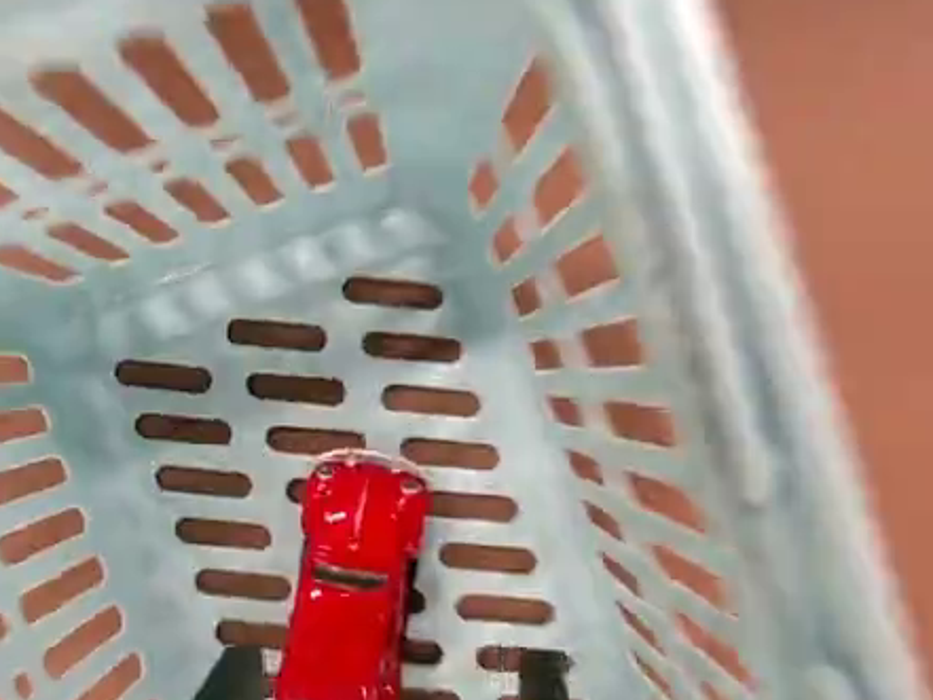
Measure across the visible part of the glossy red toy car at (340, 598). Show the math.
Actual size ≈ 3.9 cm
Edges: (295, 591), (408, 609)
Size in the image = √((408 − 295)² + (609 − 591)²) = 114 px
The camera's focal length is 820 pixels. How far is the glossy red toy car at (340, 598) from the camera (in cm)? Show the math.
Depth = focal length × actual size ÷ size in the image = 820 × 3.9 ÷ 114 = 28.1 cm
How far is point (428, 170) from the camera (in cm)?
28.6
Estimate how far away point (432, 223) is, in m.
0.31
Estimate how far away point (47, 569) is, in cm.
26.9
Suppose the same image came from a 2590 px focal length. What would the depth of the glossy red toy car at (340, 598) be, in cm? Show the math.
Depth = focal length × actual size ÷ size in the image = 2590 × 3.9 ÷ 114 = 88.6 cm
